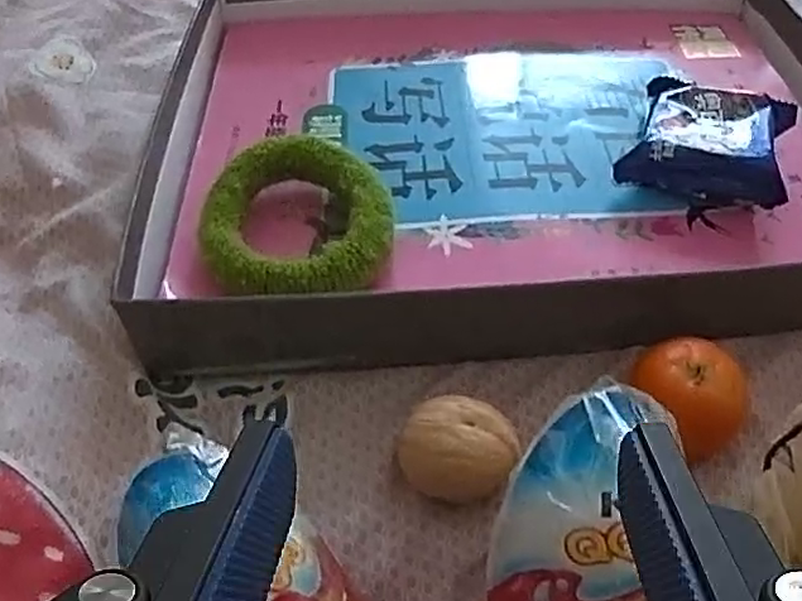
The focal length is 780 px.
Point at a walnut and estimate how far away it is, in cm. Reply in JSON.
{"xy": [456, 446], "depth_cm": 20.7}
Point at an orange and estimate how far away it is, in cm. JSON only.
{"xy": [691, 395], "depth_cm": 21.8}
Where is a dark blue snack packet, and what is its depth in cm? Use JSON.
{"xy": [704, 142], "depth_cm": 29.8}
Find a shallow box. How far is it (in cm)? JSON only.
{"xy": [514, 313], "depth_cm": 24.4}
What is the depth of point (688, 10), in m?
0.42
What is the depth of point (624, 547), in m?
0.16
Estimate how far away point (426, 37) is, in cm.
39.4
